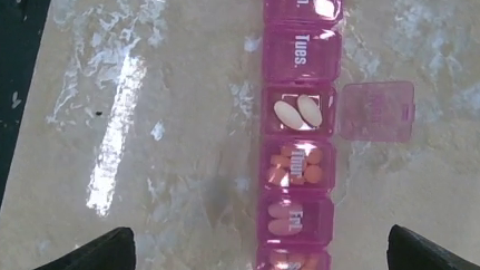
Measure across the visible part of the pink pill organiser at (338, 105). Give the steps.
Real size ≈ 7.7 cm
Edge pixels: (262, 103), (413, 108)
Apparent size = √((413 − 262)² + (108 − 103)²) = 151 px
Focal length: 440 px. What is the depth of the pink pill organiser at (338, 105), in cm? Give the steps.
Distance = focal length × real size / apparent size = 440 × 7.7 / 151 = 22.4 cm
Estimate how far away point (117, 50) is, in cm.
23.3
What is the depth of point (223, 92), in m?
0.240
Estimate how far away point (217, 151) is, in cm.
24.4
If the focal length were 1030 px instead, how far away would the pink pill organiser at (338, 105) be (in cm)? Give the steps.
Distance = focal length × real size / apparent size = 1030 × 7.7 / 151 = 52.5 cm
